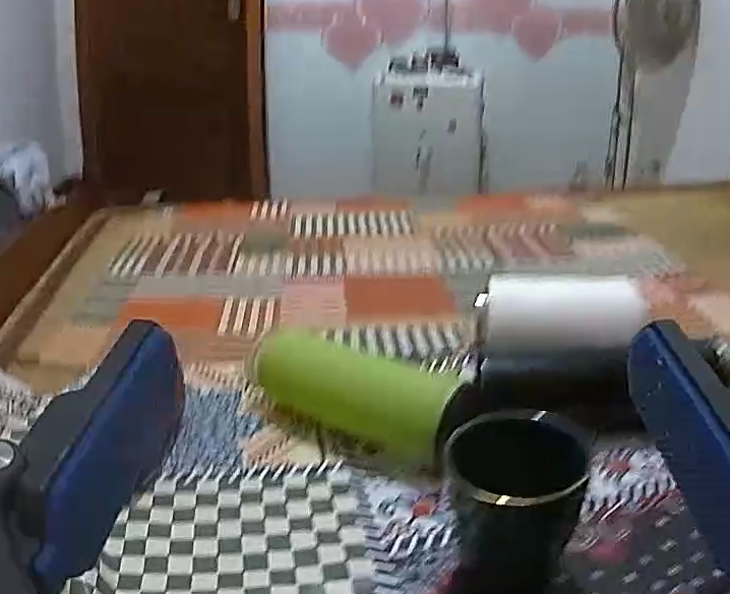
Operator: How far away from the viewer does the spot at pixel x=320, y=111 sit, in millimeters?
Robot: 2266 mm
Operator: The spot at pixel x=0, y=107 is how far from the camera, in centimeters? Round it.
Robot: 201 cm
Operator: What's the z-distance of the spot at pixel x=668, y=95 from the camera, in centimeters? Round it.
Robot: 208 cm
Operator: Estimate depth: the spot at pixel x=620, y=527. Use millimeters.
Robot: 347 mm
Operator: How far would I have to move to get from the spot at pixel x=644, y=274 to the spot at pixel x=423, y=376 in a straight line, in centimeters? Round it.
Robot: 87 cm
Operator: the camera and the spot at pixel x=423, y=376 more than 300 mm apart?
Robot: Yes
